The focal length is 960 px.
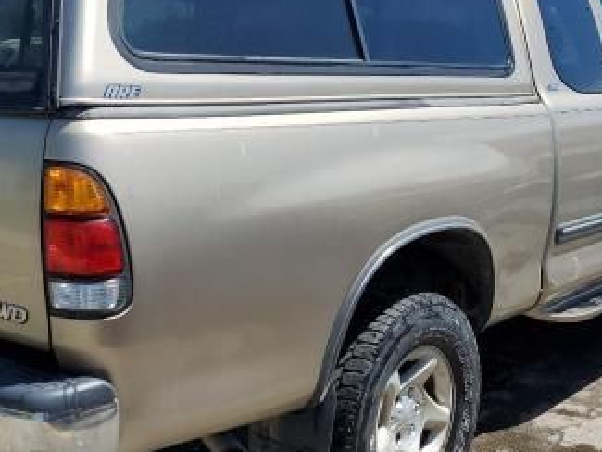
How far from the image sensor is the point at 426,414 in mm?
3383

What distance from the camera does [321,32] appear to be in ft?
9.96

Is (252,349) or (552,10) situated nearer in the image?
(252,349)

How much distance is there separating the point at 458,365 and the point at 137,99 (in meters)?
1.63

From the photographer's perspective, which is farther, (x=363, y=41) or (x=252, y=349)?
(x=363, y=41)

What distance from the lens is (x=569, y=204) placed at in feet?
13.4

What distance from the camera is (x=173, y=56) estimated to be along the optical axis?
251 cm

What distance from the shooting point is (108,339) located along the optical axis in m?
2.23

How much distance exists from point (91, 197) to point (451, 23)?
1.96 metres

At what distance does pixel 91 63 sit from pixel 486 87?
1843mm

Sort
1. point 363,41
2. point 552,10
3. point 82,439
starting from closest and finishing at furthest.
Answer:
point 82,439, point 363,41, point 552,10

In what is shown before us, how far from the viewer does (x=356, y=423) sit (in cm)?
293

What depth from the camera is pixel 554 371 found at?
5121 millimetres

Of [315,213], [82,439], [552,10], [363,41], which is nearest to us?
[82,439]

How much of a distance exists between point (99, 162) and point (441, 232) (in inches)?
56.7

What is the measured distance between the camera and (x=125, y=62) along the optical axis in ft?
7.77

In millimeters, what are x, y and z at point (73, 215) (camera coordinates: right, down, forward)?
(-523, -23, 2193)

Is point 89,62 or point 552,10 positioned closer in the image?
point 89,62

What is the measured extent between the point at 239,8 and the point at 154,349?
104 cm

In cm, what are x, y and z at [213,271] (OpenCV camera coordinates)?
(-22, 11, 241)

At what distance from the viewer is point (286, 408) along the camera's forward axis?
2.74 m

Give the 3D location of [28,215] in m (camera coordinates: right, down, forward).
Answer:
(-0.64, -0.02, 2.26)

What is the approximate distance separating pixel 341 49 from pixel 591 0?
6.72 ft
